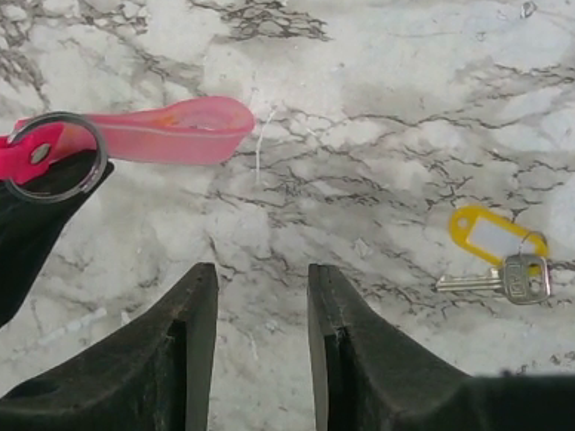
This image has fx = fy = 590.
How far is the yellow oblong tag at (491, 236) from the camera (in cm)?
27.7
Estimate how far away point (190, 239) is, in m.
0.351
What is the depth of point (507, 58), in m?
0.287
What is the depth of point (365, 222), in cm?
31.1
